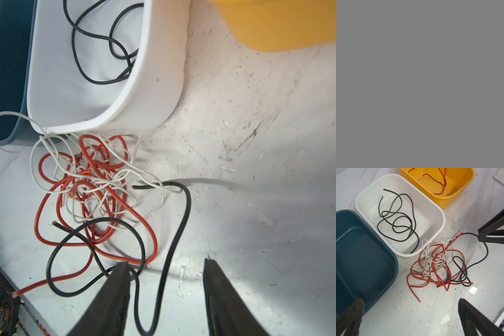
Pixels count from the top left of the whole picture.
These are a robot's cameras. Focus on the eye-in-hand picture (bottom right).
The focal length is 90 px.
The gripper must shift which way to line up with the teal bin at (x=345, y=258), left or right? left
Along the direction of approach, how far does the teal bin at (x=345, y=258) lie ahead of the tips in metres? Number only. 0.186
